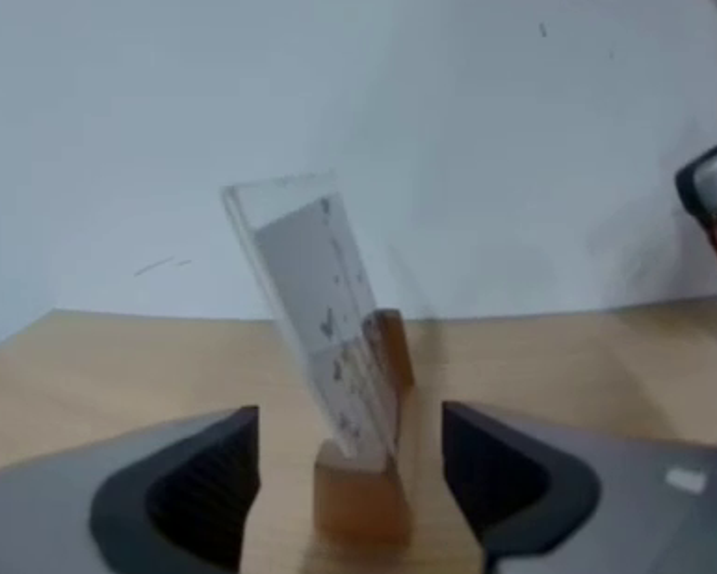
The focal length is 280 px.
Query: What's the length of the vector from the surface at (194, 287) to the surface at (513, 253)?
Options: 6 inches | 9 inches | 13 inches | 5 inches
Result: 13 inches
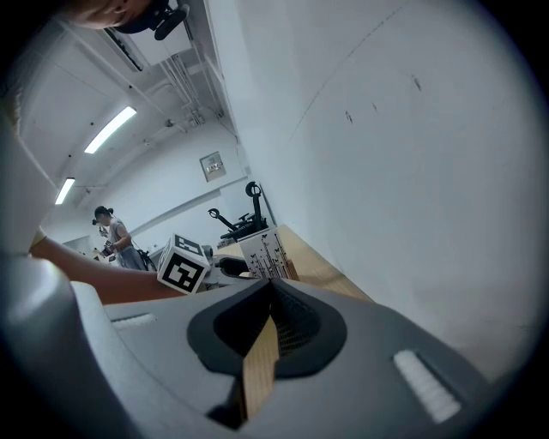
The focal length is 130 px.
Query: What's the length of the vector from the surface at (276, 223) to the surface at (192, 137)?
Options: 189 inches | 340 inches | 59 inches | 106 inches
Result: 106 inches
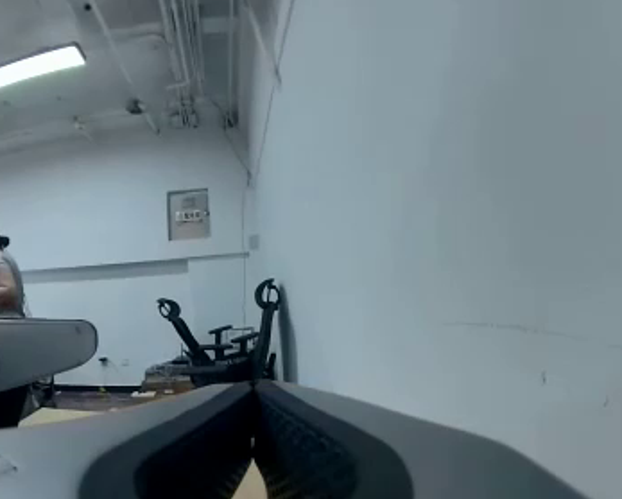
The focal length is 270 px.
Query: What's the length of the vector from the surface at (352, 47) to the surface at (108, 228)?
Options: 211 inches | 389 inches | 115 inches
Result: 115 inches
